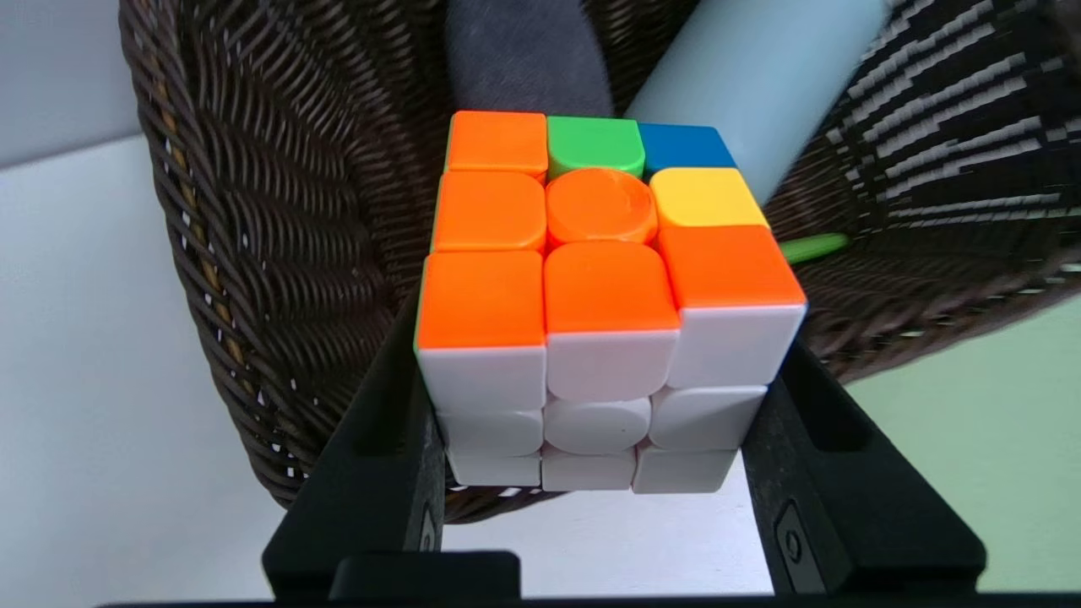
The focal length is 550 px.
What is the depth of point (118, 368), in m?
0.245
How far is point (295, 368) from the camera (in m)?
0.161
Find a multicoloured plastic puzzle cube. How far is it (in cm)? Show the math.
Position in the image: (613, 302)
Endpoints: (421, 294), (801, 319)
Span in the image = sqrt((801 - 421)^2 + (319 - 294)^2) = 381 px
True span ≈ 5.5 cm
Distance = focal length * true span / span in the image = 550 * 5.5 / 381 = 7.9 cm
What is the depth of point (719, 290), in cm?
7.8
